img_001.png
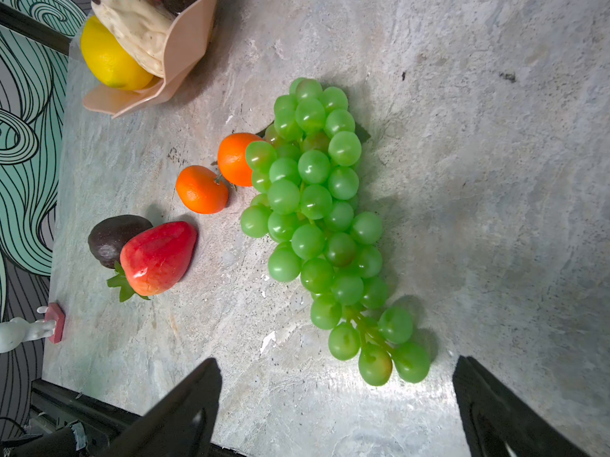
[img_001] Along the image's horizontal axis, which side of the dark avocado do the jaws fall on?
Right.
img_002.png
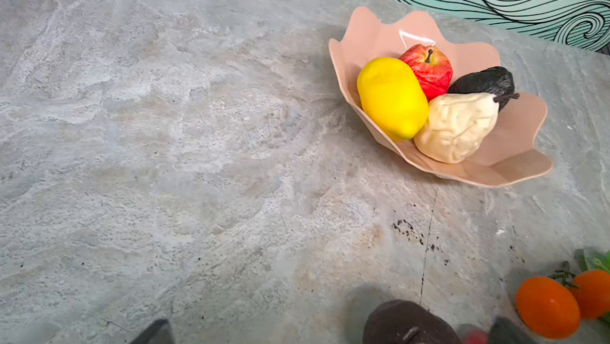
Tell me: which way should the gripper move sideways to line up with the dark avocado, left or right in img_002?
Right.
